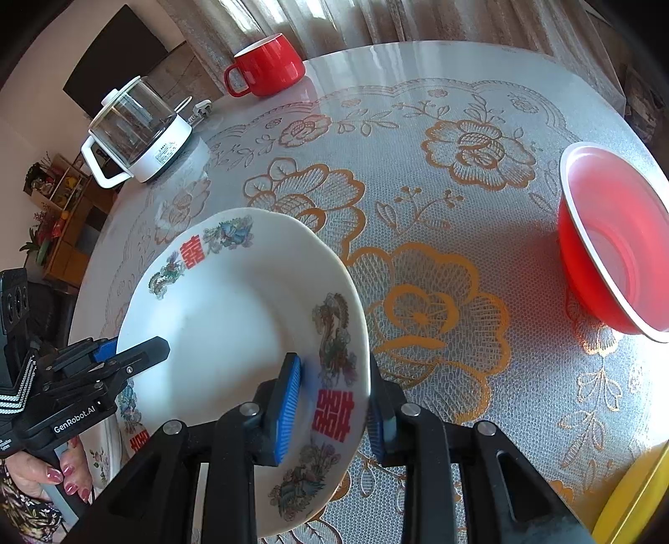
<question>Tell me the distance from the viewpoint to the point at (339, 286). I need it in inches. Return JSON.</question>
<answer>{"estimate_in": 4.3}</answer>
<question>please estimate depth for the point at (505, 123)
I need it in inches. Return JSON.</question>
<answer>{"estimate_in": 6.0}</answer>
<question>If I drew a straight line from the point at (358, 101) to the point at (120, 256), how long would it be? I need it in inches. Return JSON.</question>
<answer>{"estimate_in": 14.7}</answer>
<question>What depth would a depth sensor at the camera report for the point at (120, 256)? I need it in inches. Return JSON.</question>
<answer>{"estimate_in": 11.0}</answer>
